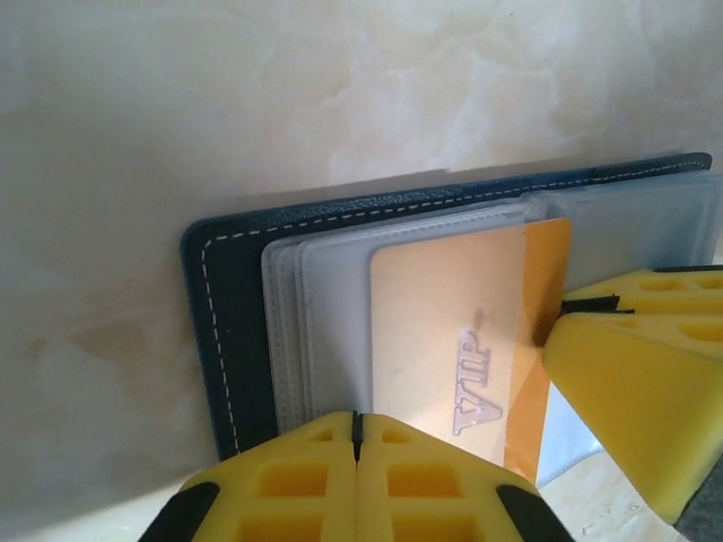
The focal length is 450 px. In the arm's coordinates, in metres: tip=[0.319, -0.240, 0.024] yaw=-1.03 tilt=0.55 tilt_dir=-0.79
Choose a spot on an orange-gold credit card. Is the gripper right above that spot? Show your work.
Orange-gold credit card: pixel (452, 328)
Where the gripper would land: (334, 410)
Error right in the picture ~ 0.024 m
Error up in the picture ~ 0.020 m
Picture right, in the arm's axes = (cos(yaw), sin(yaw)) = (cos(-1.03), sin(-1.03)) = (0.515, -0.857)
Picture up, in the arm's axes = (-sin(yaw), cos(yaw)) = (0.857, 0.515)
Move = error right * picture right + error up * picture up = 0.024 * (0.515, -0.857) + 0.020 * (0.857, 0.515) = (0.029, -0.010) m
New position = tip + move = (0.319, -0.240) + (0.029, -0.010) = (0.348, -0.250) m
Length of the move = sqrt(0.029**2 + (-0.010)**2) = 0.031 m
Lined up (within 0.02 m)? 0.031 >= 0.02, so no
